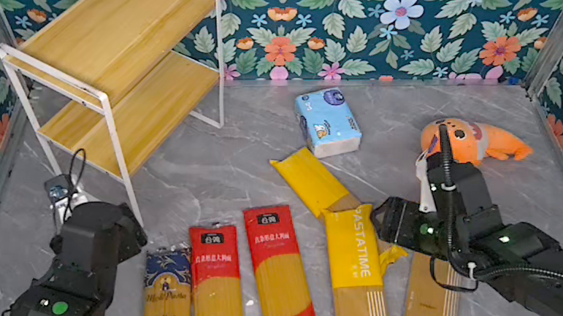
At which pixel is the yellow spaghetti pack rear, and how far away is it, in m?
(324, 192), 1.027 m
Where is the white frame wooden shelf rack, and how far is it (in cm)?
(134, 56), 81.5 cm
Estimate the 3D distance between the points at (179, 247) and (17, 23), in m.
0.60
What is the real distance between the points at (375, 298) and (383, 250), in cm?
9.2
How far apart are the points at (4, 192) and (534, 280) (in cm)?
94.9
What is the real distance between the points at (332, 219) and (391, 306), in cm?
17.5
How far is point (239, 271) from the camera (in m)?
0.94
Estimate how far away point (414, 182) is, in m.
1.06
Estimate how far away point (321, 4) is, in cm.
111.1
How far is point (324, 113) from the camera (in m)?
1.10
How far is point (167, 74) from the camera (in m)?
1.04
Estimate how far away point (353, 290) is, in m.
0.90
